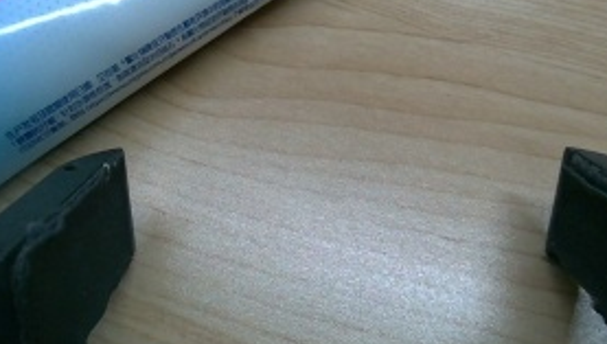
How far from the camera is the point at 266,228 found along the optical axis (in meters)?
0.10

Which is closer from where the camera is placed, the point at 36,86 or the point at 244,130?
the point at 36,86

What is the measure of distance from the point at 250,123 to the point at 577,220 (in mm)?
71

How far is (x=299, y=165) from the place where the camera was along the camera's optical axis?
0.365 feet

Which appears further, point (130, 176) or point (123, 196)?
point (130, 176)

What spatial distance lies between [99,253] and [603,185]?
3.13 inches

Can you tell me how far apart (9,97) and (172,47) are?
35 millimetres

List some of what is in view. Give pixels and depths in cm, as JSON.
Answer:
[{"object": "toothpaste tube", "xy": [106, 20], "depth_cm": 9.7}]

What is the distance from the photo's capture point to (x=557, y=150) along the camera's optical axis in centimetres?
11.3

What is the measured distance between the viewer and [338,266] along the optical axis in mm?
102

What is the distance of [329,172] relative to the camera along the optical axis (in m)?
0.11

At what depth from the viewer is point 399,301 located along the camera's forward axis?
100mm

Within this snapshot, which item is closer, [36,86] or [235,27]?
[36,86]

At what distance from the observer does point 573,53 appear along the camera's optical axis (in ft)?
0.41

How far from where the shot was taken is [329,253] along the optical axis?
103 mm

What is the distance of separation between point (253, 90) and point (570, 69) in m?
0.08

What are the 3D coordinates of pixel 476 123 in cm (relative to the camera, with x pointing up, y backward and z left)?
(1.2, -11.5, -4.2)

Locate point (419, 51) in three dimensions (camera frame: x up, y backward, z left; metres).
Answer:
(0.032, -0.124, -0.031)
